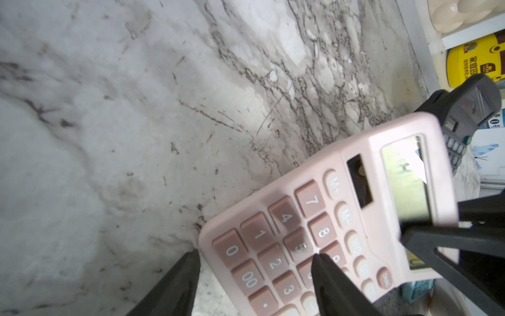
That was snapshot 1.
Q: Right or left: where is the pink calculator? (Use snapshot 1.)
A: right
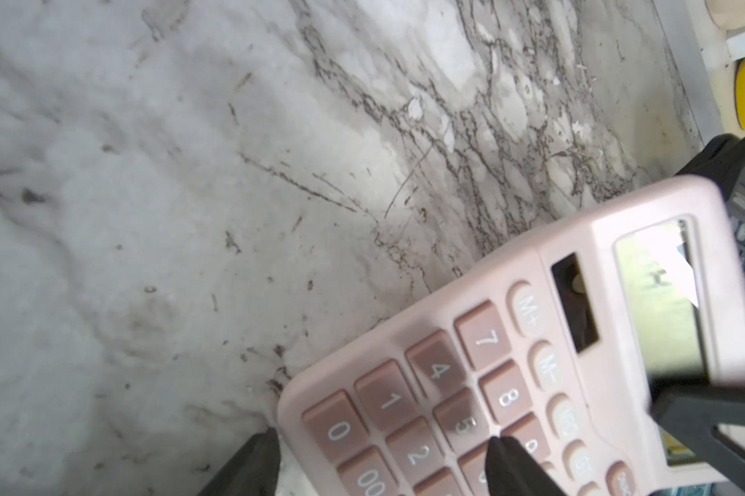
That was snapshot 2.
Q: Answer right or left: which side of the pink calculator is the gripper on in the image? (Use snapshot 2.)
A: left
